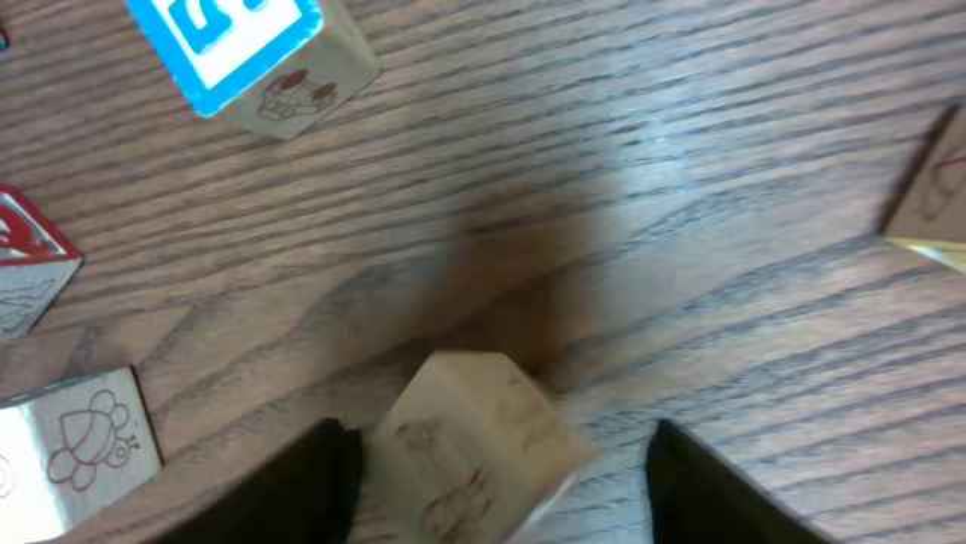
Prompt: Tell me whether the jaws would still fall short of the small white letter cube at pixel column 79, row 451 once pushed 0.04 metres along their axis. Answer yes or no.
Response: no

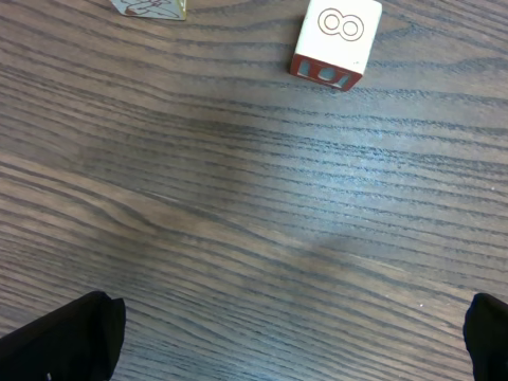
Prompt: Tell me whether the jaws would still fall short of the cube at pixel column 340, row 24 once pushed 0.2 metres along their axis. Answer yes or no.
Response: no

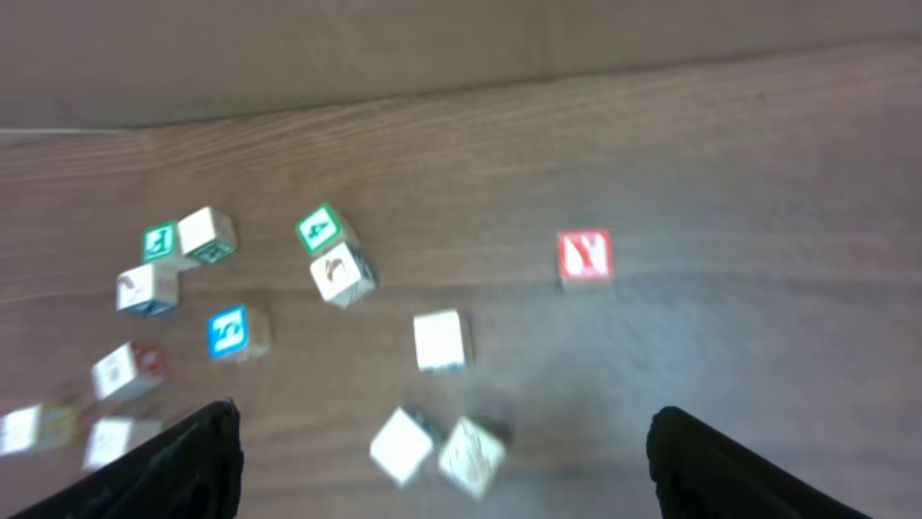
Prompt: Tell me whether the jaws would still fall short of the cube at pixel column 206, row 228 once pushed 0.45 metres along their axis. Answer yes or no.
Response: no

